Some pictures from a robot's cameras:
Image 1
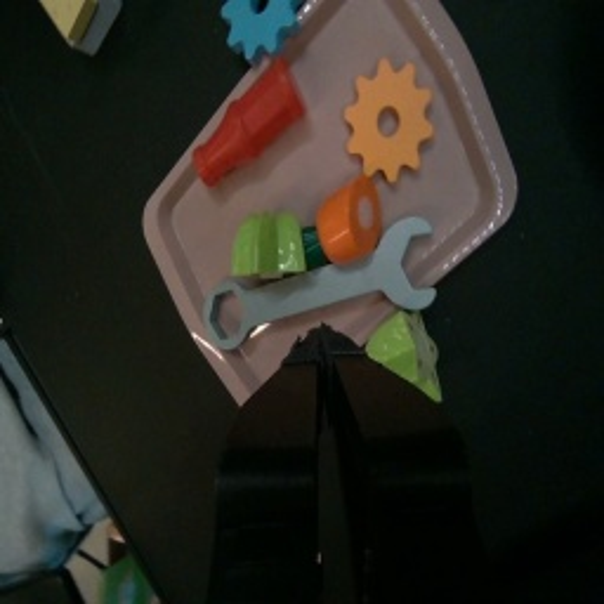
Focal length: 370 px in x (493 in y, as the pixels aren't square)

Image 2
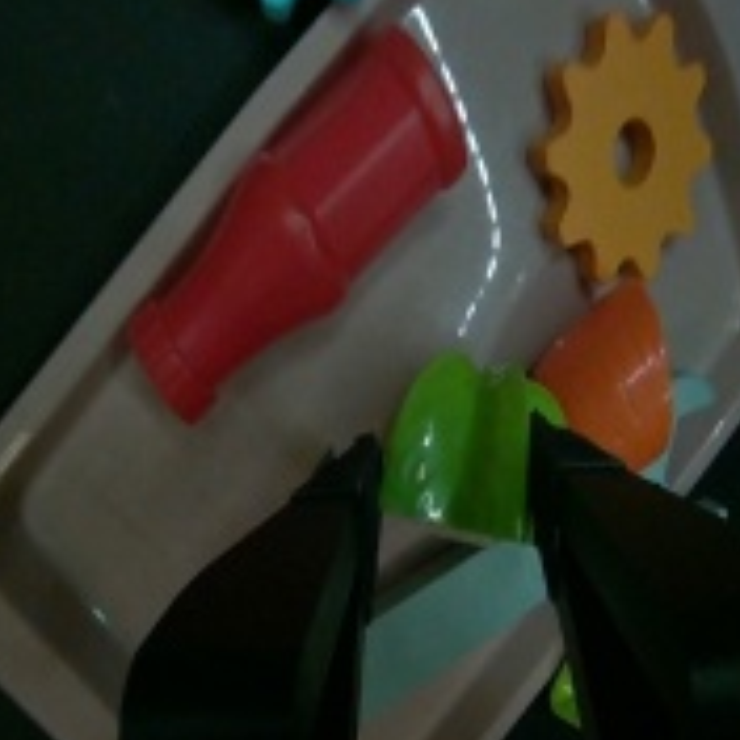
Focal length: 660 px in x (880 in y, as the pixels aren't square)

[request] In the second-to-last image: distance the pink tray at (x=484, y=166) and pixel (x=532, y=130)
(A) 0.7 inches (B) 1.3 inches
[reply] (B)
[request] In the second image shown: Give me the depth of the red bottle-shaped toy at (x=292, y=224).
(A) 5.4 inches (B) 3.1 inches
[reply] (A)
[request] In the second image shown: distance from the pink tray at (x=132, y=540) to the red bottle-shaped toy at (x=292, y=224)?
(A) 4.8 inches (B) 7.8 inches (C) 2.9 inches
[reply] (C)
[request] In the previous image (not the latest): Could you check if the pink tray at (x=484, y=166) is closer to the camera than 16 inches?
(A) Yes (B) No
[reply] (A)
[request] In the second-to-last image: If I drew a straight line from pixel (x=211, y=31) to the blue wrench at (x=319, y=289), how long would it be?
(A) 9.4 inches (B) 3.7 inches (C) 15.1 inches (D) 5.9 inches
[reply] (D)
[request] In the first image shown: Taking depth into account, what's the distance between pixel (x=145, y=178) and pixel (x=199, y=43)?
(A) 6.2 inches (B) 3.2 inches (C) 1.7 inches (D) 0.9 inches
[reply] (B)
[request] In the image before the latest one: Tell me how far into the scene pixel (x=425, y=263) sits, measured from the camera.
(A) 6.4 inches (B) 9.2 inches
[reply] (B)
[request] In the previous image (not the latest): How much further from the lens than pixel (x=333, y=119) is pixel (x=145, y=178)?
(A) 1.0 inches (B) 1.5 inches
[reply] (B)
